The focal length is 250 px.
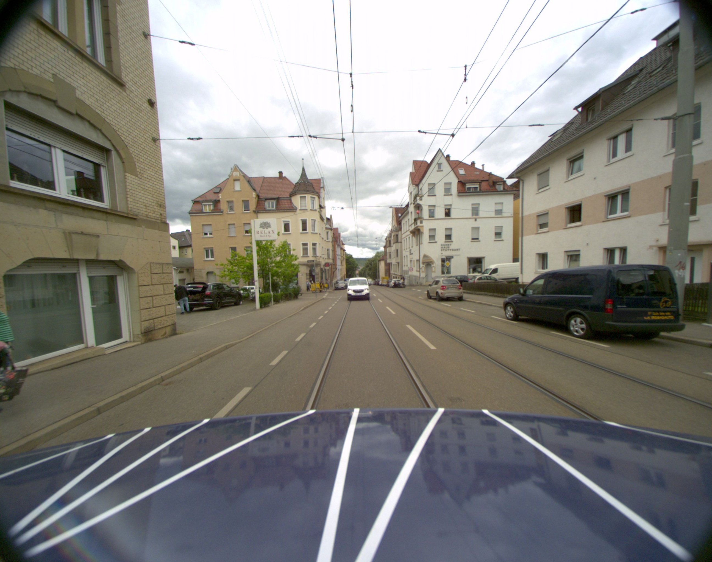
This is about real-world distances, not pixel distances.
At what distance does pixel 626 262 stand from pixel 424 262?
2346 cm

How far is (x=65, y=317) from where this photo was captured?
526cm

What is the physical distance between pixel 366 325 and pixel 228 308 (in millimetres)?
11526

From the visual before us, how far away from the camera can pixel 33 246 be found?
4.38 m

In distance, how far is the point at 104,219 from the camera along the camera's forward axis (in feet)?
18.3

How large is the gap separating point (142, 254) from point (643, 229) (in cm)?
1959

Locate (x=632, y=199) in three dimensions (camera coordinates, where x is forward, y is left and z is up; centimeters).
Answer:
(1194, -1315, 405)

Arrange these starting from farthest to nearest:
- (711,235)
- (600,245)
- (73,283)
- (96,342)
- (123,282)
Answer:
(600,245), (711,235), (123,282), (96,342), (73,283)

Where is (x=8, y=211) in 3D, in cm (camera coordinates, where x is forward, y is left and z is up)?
(407, 567, 117)

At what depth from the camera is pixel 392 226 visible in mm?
64167

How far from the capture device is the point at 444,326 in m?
8.89

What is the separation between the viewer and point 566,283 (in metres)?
6.46

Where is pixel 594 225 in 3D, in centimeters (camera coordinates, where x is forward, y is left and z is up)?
(1393, -1322, 327)

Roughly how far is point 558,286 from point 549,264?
43.6 feet

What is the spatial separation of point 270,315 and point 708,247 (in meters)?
18.0

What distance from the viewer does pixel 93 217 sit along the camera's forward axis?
5362mm

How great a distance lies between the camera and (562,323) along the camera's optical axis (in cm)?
641

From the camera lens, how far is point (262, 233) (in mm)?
14312

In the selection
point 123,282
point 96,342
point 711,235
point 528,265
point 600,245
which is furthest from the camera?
point 528,265

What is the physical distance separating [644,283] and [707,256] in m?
8.28

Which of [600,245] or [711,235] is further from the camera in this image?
[600,245]

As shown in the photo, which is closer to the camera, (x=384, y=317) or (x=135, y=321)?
(x=135, y=321)

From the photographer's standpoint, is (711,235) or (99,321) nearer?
(99,321)
